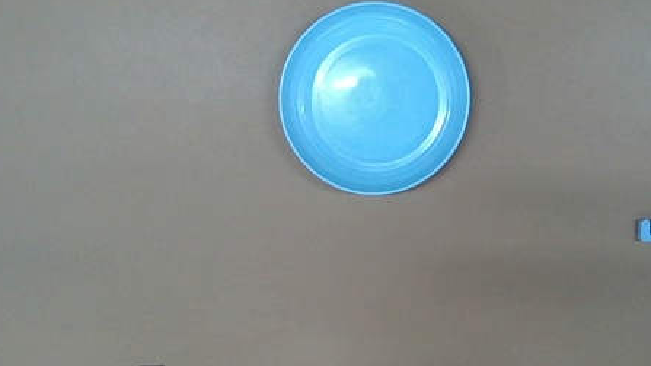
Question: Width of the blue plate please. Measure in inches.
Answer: 8in

